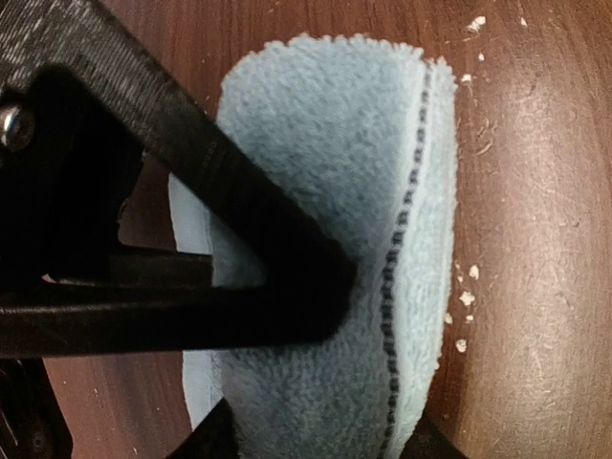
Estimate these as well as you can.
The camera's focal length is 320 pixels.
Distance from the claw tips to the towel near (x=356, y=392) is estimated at 0.037 meters.
